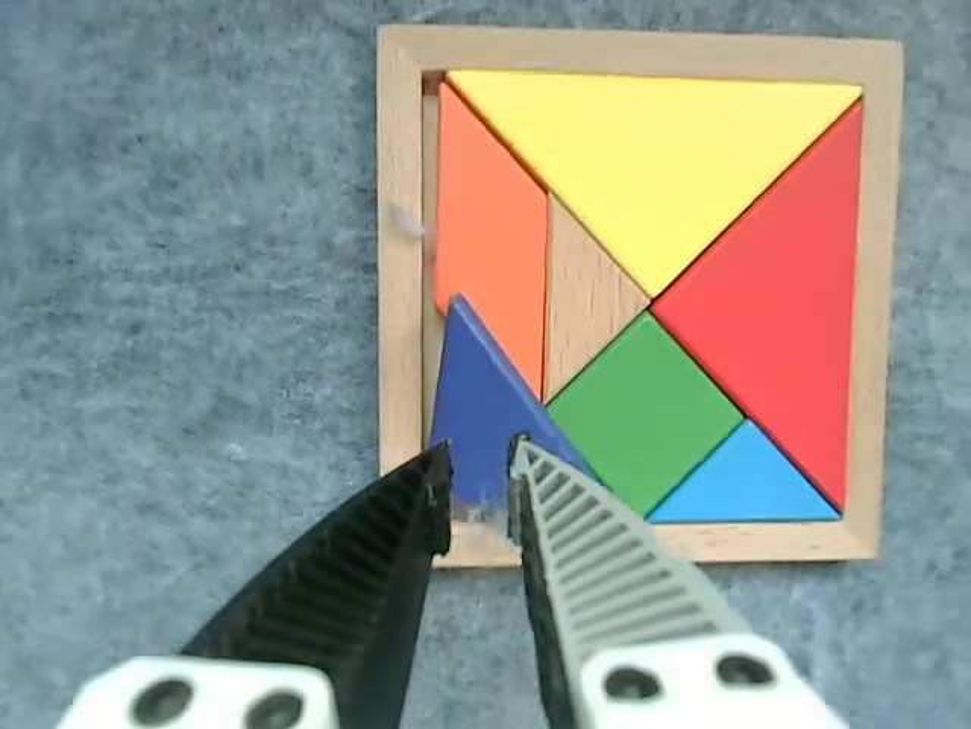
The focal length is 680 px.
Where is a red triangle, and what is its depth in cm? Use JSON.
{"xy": [760, 310], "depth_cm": 15.9}
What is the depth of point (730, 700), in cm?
7.0
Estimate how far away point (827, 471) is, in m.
0.163
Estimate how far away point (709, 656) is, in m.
0.076
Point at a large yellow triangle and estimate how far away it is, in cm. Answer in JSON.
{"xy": [656, 160], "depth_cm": 15.5}
